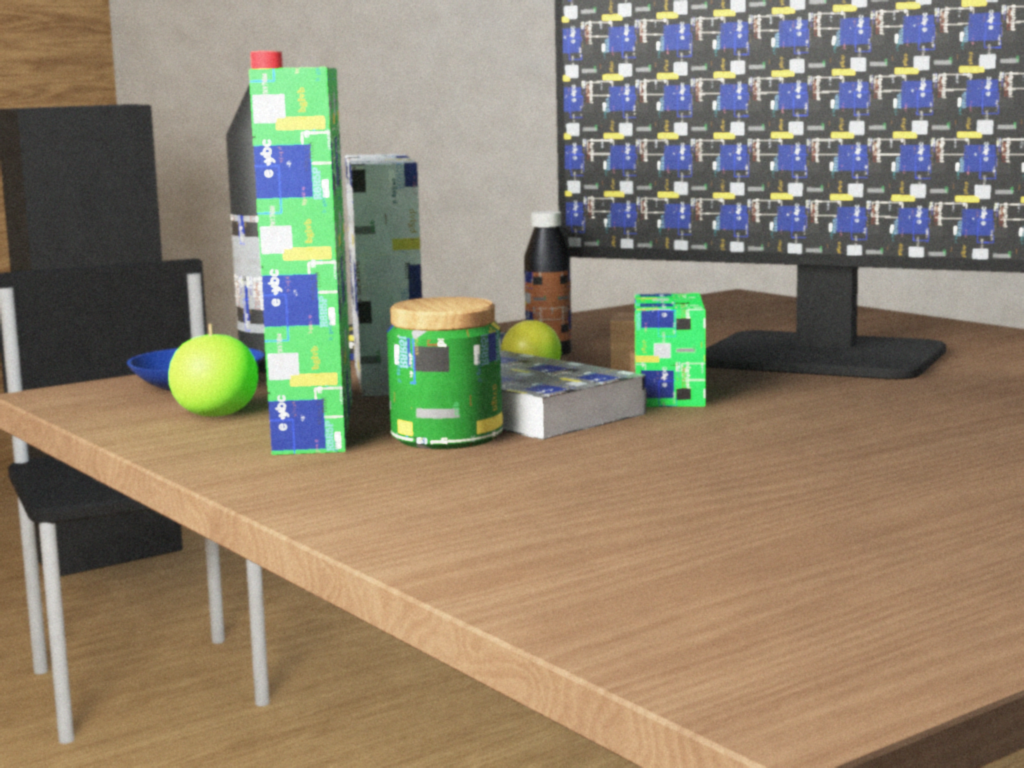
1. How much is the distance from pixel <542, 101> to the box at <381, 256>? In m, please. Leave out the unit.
3.47
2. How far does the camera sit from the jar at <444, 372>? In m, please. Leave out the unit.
1.18
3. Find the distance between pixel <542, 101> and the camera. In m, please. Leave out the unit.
4.75
